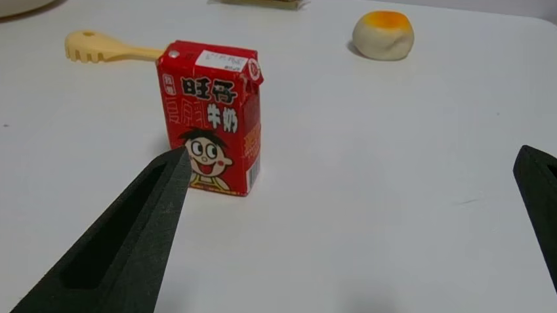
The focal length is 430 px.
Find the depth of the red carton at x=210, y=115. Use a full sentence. The camera's distance to the red carton at x=210, y=115 comes out to 242 millimeters.
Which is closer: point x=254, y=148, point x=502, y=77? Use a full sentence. Between point x=254, y=148 and point x=502, y=77, the one more in the foreground is point x=254, y=148.
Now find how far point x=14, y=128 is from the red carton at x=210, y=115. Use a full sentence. Measured in 3D, the distance from the red carton at x=210, y=115 to point x=14, y=128 is 178 millimeters.
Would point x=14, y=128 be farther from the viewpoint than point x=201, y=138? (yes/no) Yes
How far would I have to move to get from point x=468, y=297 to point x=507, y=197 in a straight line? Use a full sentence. Taking depth into account, point x=468, y=297 and point x=507, y=197 are 100 millimeters apart.
